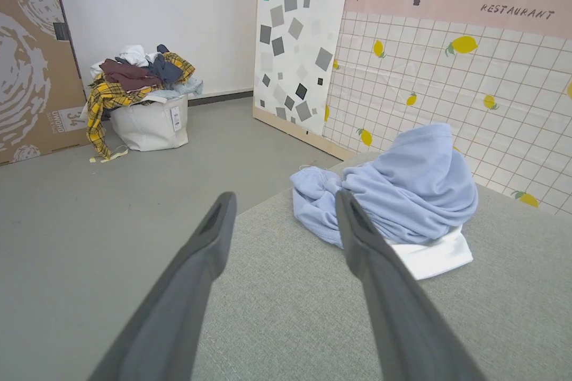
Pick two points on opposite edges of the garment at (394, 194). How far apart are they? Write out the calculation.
True size ≈ 20.9 cm
Edges: (305, 226), (469, 169)
Size in pixels = √((469 − 305)² + (226 − 169)²) = 174 px
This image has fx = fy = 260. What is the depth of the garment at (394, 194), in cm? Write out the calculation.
Distance from the camera = focal length × true size / size in pixels = 260 × 20.9 / 174 = 31.2 cm
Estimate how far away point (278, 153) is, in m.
1.358
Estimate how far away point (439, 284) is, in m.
0.268
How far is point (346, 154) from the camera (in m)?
1.245
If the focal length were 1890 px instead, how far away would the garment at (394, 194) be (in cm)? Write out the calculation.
Distance from the camera = focal length × true size / size in pixels = 1890 × 20.9 / 174 = 227.0 cm
